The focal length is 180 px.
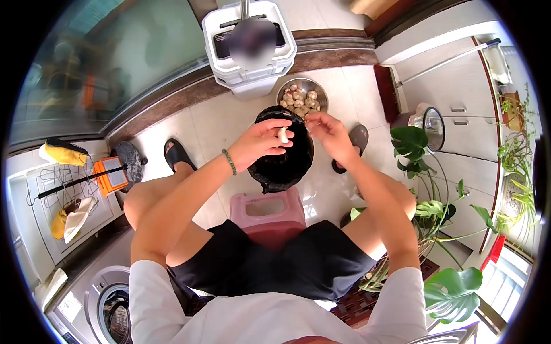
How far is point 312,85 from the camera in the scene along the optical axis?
2.498ft

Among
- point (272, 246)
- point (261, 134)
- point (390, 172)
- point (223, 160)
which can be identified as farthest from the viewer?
point (390, 172)

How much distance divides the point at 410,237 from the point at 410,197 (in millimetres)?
128

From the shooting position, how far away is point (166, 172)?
72.3 cm

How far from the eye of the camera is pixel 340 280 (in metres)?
0.399

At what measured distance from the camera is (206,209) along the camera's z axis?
81.0cm

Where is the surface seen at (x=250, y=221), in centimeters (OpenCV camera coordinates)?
(-9.6, 15.2, 60.0)

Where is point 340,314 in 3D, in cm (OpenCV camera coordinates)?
(28.7, 61.9, 59.0)

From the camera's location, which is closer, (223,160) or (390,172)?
(223,160)

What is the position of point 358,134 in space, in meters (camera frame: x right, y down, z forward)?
(0.394, -0.216, 0.776)

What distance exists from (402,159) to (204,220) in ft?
3.940

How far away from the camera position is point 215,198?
2.638 ft

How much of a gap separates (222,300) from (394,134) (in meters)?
0.855

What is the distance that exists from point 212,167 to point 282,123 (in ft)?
0.567

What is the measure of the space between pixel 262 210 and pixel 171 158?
49.1 cm

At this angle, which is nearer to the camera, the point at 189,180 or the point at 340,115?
the point at 189,180

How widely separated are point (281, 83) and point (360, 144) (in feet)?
1.586

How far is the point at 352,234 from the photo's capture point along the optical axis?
0.415 metres

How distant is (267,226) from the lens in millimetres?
574

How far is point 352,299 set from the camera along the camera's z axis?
25.26 inches

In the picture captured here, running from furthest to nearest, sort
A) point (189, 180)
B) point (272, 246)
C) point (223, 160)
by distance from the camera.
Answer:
point (272, 246) → point (223, 160) → point (189, 180)

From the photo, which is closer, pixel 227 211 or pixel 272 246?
pixel 272 246

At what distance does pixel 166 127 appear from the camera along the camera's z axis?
72.3cm
